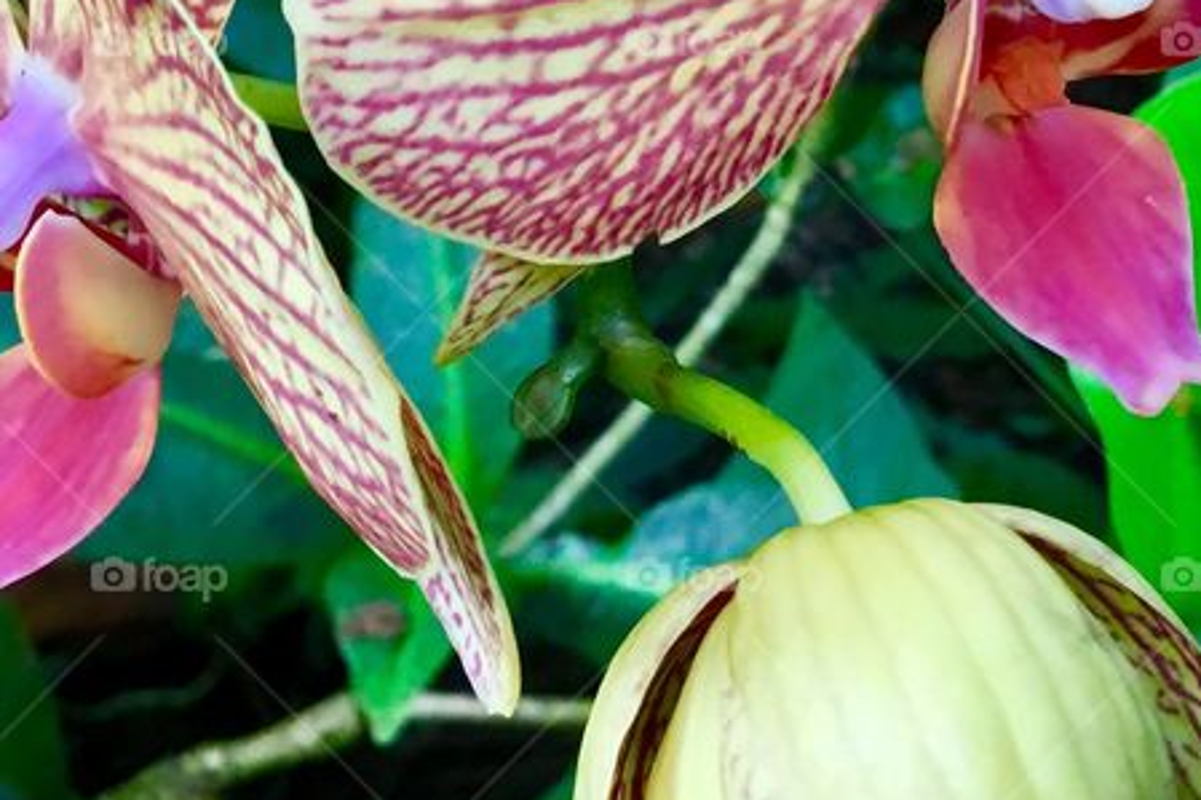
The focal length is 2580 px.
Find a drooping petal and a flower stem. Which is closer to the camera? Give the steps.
Drooping petal: at (258, 266), depth ≈ 15.1 cm
Flower stem: at (702, 397), depth ≈ 17.3 cm
Depths: 15.1 < 17.3
Closer to the camera: drooping petal
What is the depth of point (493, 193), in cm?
15.5
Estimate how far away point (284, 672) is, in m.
0.292
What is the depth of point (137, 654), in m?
0.297
